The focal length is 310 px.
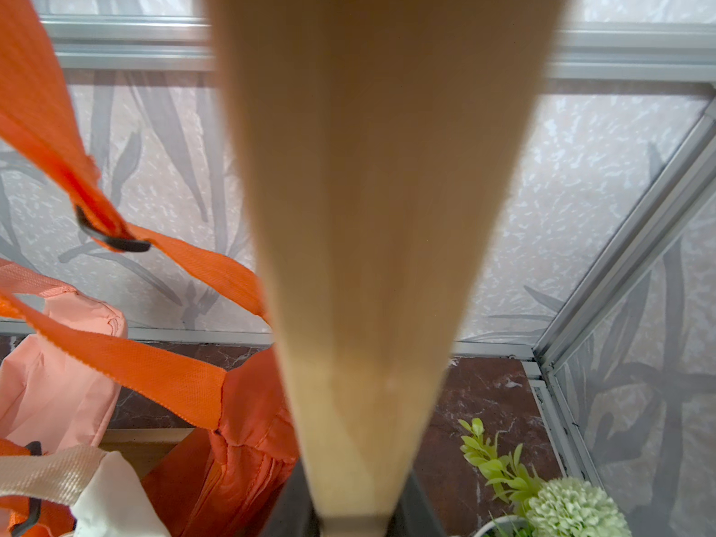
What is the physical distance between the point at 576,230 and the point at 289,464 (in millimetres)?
396

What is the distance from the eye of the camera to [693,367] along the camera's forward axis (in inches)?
12.52

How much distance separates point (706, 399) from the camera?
306mm

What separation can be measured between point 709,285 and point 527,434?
24.8 centimetres

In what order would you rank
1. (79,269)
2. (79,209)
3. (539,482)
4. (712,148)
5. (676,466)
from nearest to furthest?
1. (79,209)
2. (539,482)
3. (712,148)
4. (676,466)
5. (79,269)

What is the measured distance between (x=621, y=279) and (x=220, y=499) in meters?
0.477

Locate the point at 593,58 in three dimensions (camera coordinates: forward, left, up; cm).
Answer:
(24.1, -18.0, 15.0)

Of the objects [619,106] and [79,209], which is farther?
[619,106]

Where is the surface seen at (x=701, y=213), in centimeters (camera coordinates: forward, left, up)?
(31.0, -33.6, 5.0)

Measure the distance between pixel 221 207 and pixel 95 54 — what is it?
0.165 metres

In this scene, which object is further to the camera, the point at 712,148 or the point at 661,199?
the point at 661,199

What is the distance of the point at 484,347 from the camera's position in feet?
1.677

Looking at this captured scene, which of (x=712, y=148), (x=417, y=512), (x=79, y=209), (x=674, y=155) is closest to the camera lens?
(x=417, y=512)

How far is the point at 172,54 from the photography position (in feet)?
0.808

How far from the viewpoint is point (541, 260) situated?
0.412m

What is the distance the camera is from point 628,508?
1.253 feet

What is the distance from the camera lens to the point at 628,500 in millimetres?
383

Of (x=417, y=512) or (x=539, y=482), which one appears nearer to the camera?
(x=417, y=512)

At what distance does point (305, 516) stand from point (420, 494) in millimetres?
25

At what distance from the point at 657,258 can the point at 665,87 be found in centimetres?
17.3

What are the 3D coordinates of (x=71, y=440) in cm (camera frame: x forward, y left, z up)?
(27.0, 26.2, -14.7)

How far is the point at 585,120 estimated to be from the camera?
298mm

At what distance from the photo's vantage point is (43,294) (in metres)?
0.290
